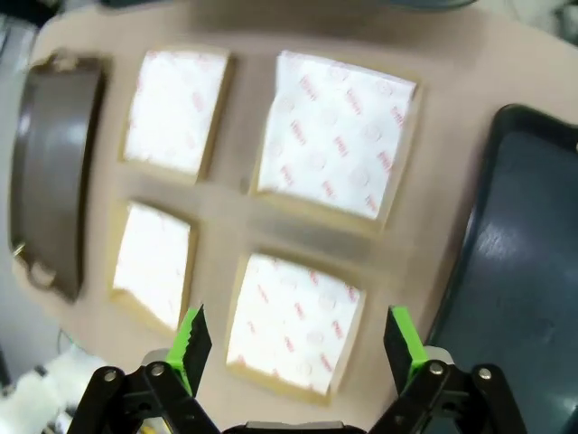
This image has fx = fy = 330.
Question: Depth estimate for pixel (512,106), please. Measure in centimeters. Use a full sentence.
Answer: The camera is separated from pixel (512,106) by 22.5 centimeters.

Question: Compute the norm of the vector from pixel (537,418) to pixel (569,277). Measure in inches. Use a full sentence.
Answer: A straight line from pixel (537,418) to pixel (569,277) would be 7.2 inches long.

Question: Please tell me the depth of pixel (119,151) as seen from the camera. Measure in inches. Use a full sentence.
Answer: Pixel (119,151) appears at a camera distance of 14.9 inches.

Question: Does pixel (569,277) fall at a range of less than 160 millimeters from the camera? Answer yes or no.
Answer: no

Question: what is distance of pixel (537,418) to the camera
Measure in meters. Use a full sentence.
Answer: Pixel (537,418) appears at a camera distance of 0.264 meters.

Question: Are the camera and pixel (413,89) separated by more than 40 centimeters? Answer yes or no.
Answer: no

